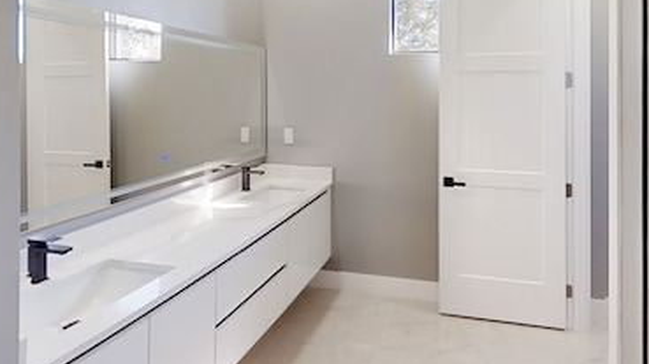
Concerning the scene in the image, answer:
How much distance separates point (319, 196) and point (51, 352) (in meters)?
2.15

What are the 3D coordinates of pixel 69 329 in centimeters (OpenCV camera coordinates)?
(-66, 38, 140)

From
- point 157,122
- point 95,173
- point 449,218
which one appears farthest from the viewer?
point 449,218

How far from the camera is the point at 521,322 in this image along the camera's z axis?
2984 mm

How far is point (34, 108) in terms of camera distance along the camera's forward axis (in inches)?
69.9

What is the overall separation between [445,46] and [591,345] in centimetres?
190

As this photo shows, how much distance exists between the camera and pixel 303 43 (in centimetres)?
355

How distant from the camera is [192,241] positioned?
7.17ft

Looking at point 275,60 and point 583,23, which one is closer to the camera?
point 583,23

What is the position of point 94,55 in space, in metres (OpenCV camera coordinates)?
(-0.90, -0.51, 2.06)

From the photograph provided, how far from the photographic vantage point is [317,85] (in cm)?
355

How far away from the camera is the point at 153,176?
2.47 meters

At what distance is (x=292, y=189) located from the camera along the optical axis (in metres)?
3.35

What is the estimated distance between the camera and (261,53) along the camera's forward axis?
141 inches

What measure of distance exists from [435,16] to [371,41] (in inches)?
18.0

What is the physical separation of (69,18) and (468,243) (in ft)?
7.78

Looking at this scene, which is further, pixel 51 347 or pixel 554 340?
pixel 554 340

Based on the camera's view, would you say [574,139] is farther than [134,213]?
Yes

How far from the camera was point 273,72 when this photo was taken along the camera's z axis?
364cm

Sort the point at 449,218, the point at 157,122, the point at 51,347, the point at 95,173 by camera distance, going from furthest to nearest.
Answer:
the point at 449,218 → the point at 157,122 → the point at 95,173 → the point at 51,347

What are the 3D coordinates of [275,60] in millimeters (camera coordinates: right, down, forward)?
(-343, -878, 3632)

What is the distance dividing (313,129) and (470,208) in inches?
48.6

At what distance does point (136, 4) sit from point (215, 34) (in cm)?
75
